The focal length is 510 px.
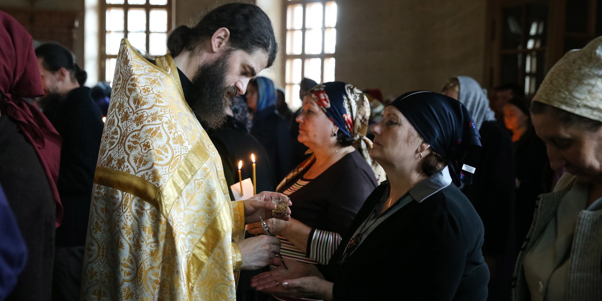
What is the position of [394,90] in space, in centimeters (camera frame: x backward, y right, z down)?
(-1061, 194, -125)

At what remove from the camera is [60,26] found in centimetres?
1152

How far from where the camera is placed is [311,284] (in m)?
2.08

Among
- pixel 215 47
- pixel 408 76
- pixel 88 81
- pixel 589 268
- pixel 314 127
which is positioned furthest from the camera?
pixel 88 81

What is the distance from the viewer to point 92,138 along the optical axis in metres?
3.11

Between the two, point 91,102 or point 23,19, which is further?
point 23,19

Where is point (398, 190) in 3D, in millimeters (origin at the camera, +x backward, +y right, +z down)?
(-2205, 424, 173)

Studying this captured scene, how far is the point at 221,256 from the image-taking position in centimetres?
171

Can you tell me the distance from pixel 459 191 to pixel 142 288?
1.26 metres

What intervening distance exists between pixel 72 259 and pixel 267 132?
279cm

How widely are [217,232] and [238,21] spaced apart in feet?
2.84

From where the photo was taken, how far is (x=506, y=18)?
303 inches

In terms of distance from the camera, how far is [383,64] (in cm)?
1073

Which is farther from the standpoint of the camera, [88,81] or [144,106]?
[88,81]

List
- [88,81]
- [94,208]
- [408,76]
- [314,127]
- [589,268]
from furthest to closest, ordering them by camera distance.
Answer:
1. [88,81]
2. [408,76]
3. [314,127]
4. [94,208]
5. [589,268]

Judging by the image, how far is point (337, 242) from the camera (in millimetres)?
2596

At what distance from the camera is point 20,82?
5.10 ft

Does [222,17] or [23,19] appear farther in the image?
[23,19]

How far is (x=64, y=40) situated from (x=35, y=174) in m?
11.4

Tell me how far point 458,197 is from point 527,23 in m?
6.12

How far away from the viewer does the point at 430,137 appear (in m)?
2.09

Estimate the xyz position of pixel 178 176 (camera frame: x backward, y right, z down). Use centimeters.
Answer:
(-163, -39, 8)

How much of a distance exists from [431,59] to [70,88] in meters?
7.84
